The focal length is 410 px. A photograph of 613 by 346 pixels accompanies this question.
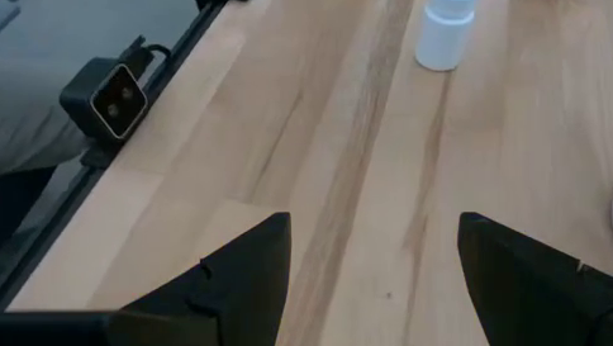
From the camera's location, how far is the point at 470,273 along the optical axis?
96 mm

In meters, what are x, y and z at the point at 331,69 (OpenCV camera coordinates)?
(0.022, -0.090, 0.354)

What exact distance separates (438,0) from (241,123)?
178mm

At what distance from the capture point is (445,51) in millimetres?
327

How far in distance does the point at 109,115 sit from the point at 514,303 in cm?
29.1

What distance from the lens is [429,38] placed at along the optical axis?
0.324 meters

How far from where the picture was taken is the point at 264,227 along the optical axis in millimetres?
96

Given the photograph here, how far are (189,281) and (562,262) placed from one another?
0.065 m

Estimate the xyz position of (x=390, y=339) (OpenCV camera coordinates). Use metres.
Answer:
(0.047, 0.093, 0.230)

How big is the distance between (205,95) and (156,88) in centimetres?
4.3

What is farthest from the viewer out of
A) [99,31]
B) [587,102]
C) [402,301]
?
[99,31]

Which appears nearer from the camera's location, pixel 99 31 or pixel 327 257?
pixel 327 257

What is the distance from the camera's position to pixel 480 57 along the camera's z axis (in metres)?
0.351

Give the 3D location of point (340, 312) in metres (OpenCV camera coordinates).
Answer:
(0.020, 0.081, 0.240)

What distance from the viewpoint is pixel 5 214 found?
73.0cm

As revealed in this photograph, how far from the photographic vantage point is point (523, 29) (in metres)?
0.368

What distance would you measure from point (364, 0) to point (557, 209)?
268mm

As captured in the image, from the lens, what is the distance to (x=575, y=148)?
0.291 metres

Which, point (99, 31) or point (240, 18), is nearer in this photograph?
point (240, 18)

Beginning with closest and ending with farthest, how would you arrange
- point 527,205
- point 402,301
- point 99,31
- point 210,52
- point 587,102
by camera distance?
point 402,301, point 527,205, point 587,102, point 210,52, point 99,31

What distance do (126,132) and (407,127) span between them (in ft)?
0.698

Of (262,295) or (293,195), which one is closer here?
(262,295)

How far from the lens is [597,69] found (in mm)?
335
